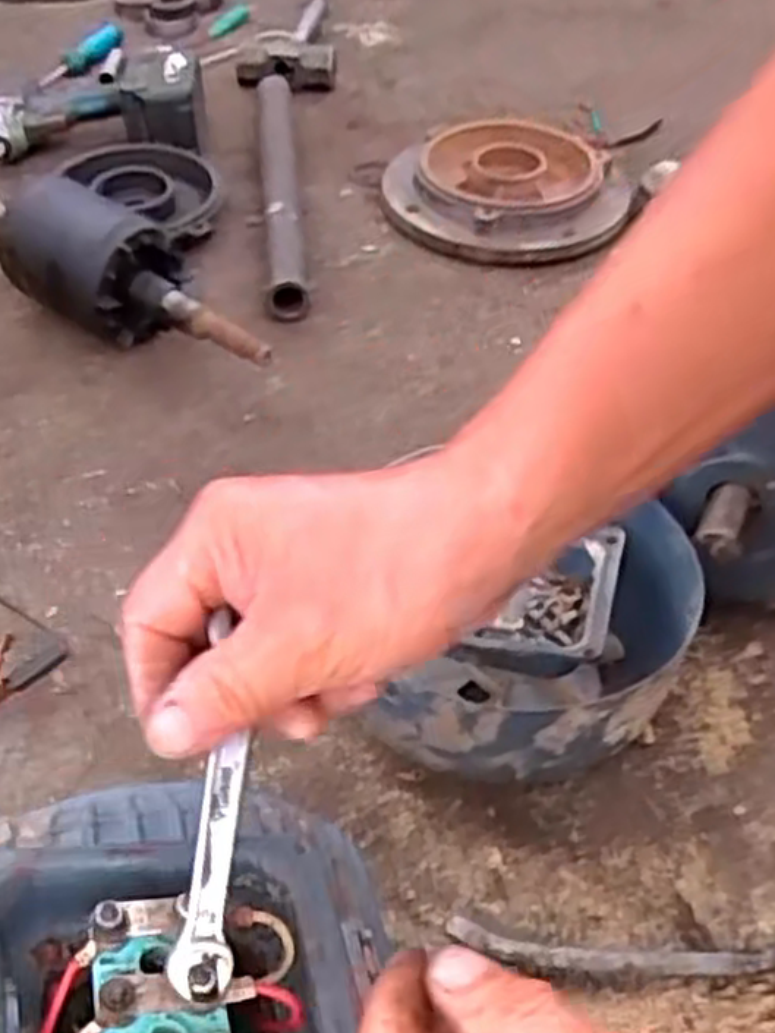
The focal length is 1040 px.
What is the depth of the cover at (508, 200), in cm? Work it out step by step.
Edge pixels: (380, 191), (637, 191)
True size ≈ 25.7 cm
Size in the image = 637 - 380 = 257 px
Depth = focal length × true size / size in the image = 1040 × 25.7 / 257 = 104.0 cm
